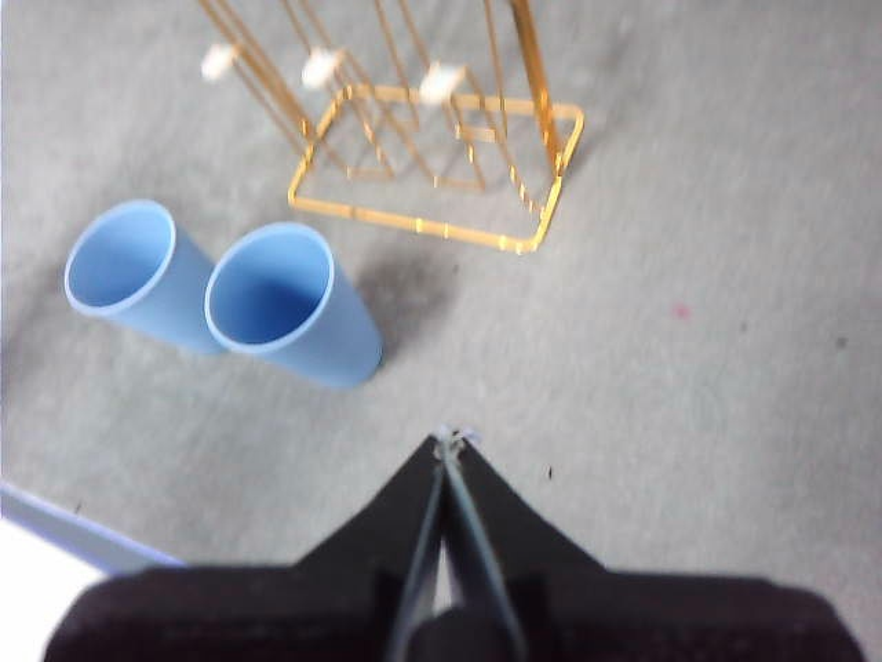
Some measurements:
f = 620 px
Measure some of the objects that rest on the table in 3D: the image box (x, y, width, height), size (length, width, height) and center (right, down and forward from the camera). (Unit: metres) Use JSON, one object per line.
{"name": "blue plastic cup", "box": [205, 223, 177, 165], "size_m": [0.084, 0.080, 0.105], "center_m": [-0.087, -0.006, 0.411]}

